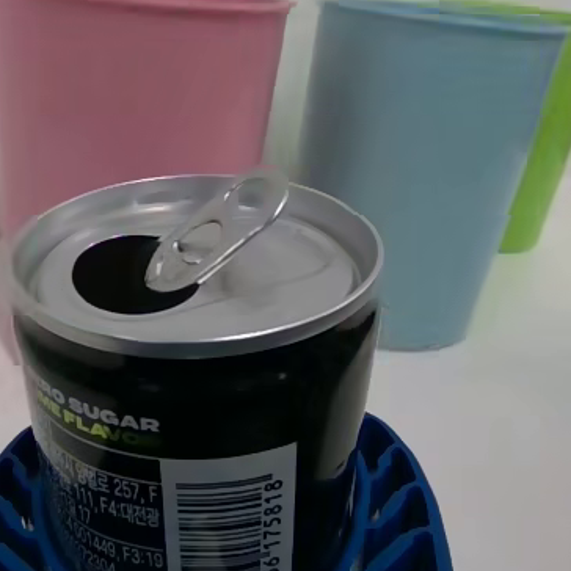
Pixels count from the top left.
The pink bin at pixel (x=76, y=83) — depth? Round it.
Approx. 11 in.
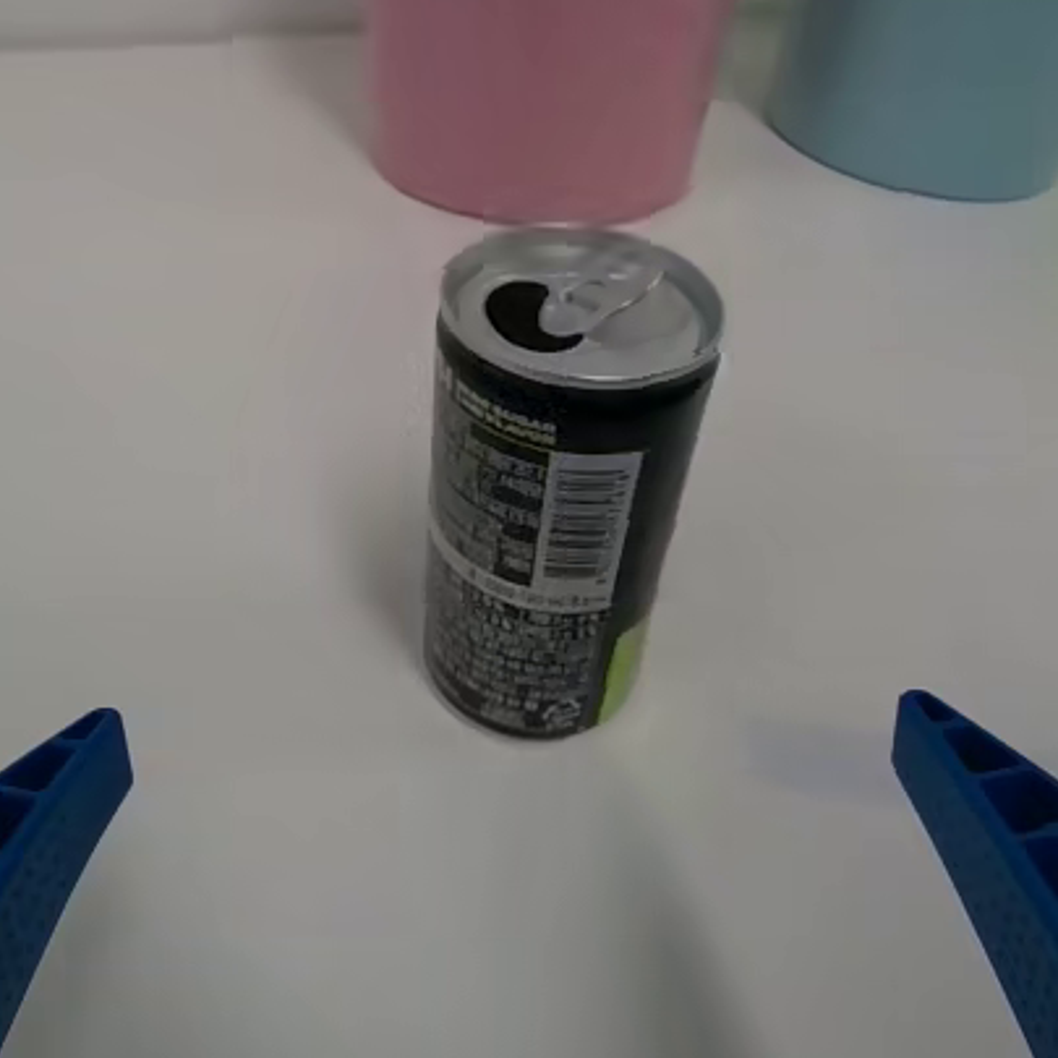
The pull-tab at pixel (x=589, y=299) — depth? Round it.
Approx. 8 in.
